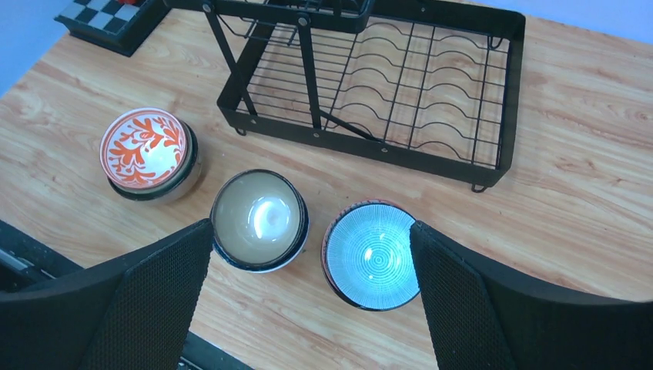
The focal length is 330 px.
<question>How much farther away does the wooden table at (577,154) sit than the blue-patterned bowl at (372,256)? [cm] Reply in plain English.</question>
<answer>The camera's distance to the wooden table at (577,154) is greater than its distance to the blue-patterned bowl at (372,256) by 10.4 cm.</answer>
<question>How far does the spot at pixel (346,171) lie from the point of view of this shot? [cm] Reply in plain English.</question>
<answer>In camera coordinates, the spot at pixel (346,171) has a depth of 49.6 cm.</answer>
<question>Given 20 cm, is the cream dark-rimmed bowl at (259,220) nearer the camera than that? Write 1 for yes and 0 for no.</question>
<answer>0</answer>
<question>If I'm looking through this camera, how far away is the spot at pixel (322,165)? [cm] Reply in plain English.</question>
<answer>The camera depth at the spot at pixel (322,165) is 50.3 cm.</answer>
